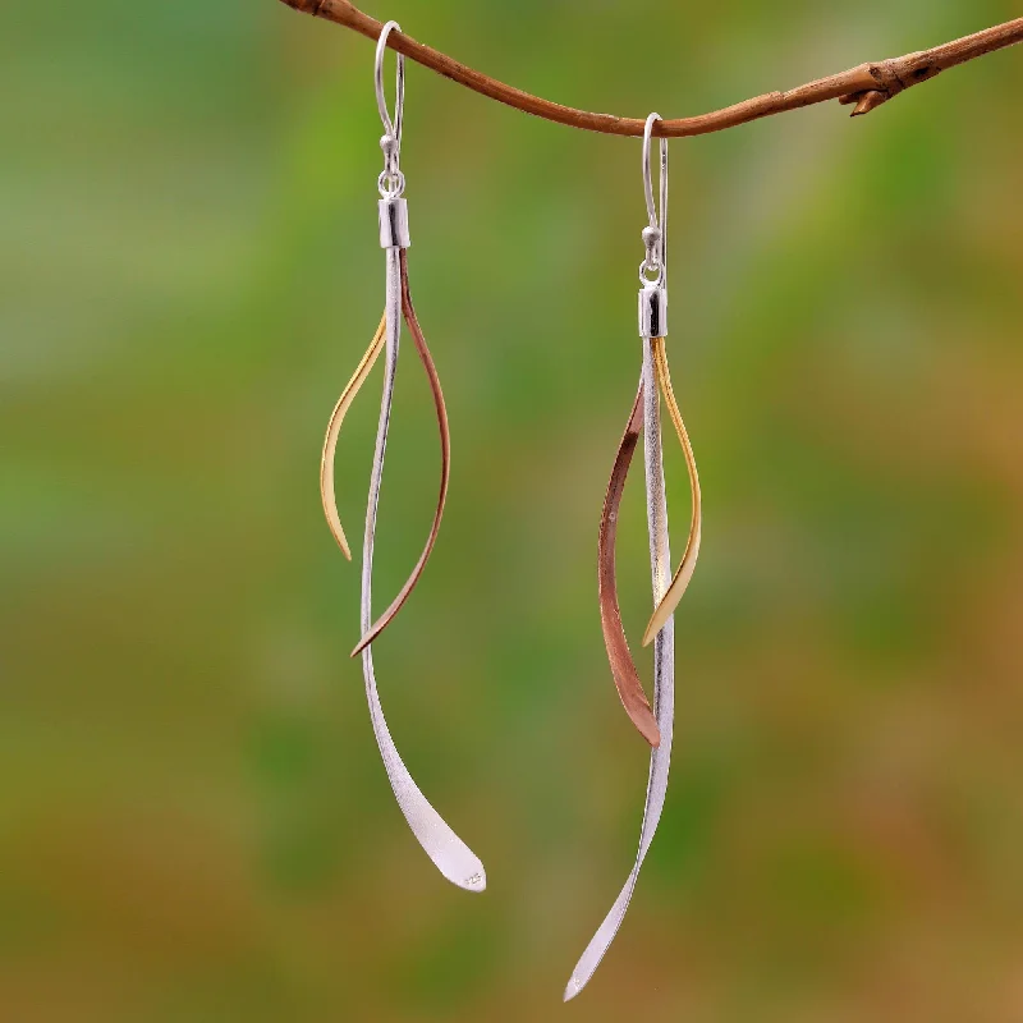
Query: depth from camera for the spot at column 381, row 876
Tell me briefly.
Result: Roughly 9.1 inches.
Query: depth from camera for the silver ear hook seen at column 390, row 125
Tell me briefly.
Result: Roughly 6.8 inches.
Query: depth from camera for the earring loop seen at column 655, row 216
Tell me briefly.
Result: Roughly 6.9 inches.
